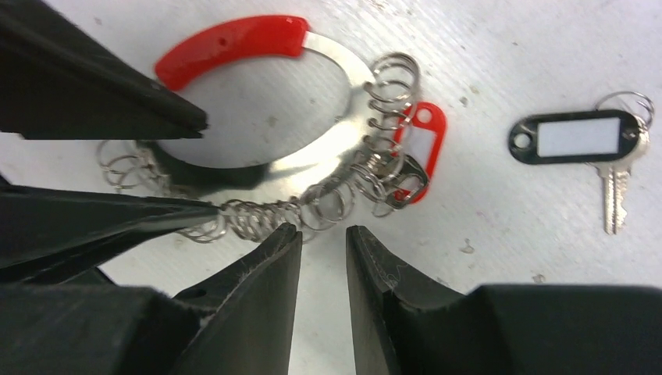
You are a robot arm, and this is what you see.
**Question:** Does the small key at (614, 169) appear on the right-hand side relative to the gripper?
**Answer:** Yes

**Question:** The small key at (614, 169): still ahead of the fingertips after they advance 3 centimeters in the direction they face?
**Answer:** No

